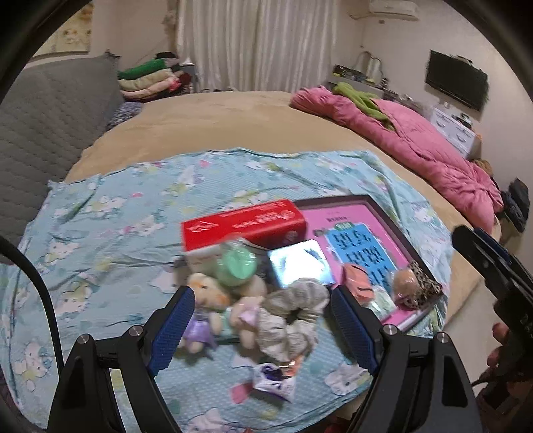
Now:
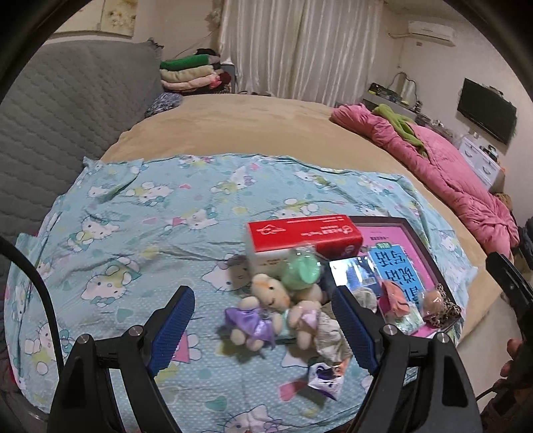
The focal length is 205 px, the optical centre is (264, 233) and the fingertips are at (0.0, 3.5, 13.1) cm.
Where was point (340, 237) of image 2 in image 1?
[279, 224]
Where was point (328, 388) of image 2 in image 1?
[277, 390]
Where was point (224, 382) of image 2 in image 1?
[174, 385]
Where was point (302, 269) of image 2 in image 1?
[231, 265]
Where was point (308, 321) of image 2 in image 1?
[246, 319]
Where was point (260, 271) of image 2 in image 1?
[196, 270]
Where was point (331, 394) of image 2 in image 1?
[282, 397]
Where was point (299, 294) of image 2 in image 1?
[240, 290]
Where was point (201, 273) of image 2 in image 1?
[149, 278]
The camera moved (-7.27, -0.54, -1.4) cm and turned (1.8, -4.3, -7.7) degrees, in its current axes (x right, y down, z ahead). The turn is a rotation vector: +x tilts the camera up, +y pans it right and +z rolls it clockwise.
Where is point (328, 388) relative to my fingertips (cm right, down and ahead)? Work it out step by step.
Same point in image 1: (277, 390)
Lens distortion: too large to triangulate
Depth ≈ 18.5 cm
Right of the camera ≈ 7.7 cm
Down from the camera ≈ 18.7 cm
From the fingertips = (right, down, depth) − fingertips = (7.7, 18.7, 18.5) − (0.0, 3.5, 13.1) = (7.7, 15.2, 5.4) cm
Between the fingers? no
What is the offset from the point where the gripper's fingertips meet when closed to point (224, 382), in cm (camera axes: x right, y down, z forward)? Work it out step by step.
Same point in image 1: (174, 385)
Lens distortion: too large to triangulate
Depth ≈ 20.3 cm
Right of the camera ≈ -5.0 cm
Down from the camera ≈ 18.7 cm
From the fingertips = (right, down, depth) − fingertips = (-5.0, 18.7, 20.3) − (0.0, 3.5, 13.1) = (-5.0, 15.2, 7.2) cm
Between the fingers? no
